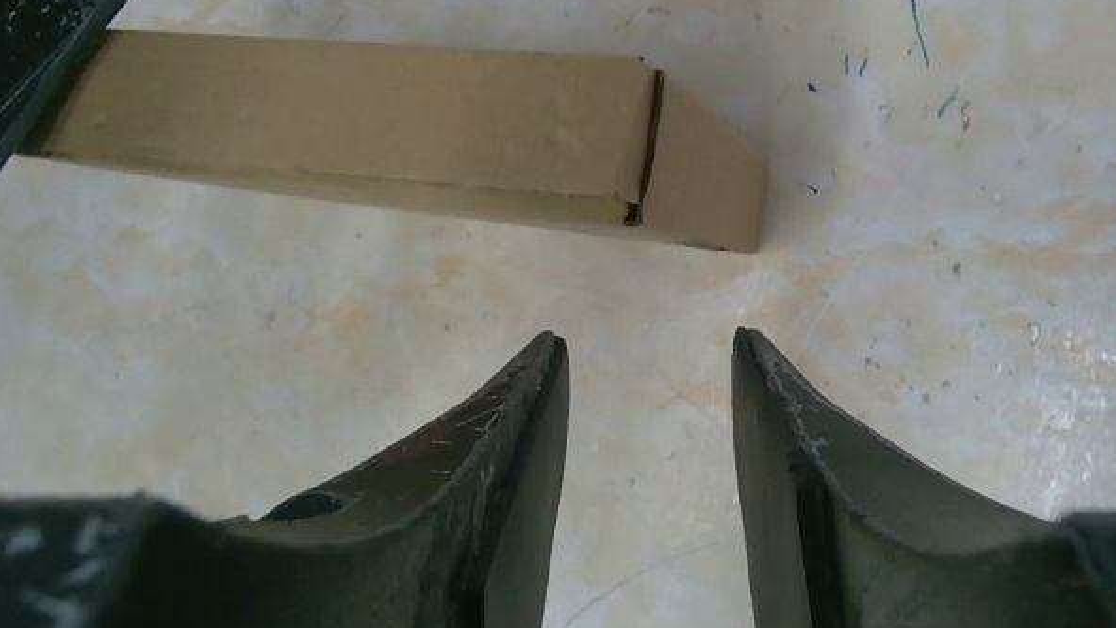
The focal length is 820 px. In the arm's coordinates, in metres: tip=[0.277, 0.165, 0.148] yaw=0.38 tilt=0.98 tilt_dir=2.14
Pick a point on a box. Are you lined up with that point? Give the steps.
Box: pixel (528, 138)
Going straight down, the gripper lands at: (762, 328)
Offset right in the picture ≈ -0.022 m
Offset up in the picture ≈ 0.038 m
Picture right, in the arm's axes = (cos(yaw), sin(yaw)) = (cos(0.38), sin(0.38)) = (0.929, 0.371)
Picture up, in the arm's axes = (-sin(yaw), cos(yaw)) = (-0.371, 0.929)
Move = offset right * picture right + offset up * picture up = -0.022 * (0.929, 0.371) + 0.038 * (-0.371, 0.929) = (-0.035, 0.027) m
Goal = tip + move = (0.277, 0.165) + (-0.035, 0.027) = (0.242, 0.192) m
Length of the move = sqrt((-0.035)^2 + 0.027^2) = 0.044 m
Lined up (within 0.02 m)? 0.044 >= 0.02, so no
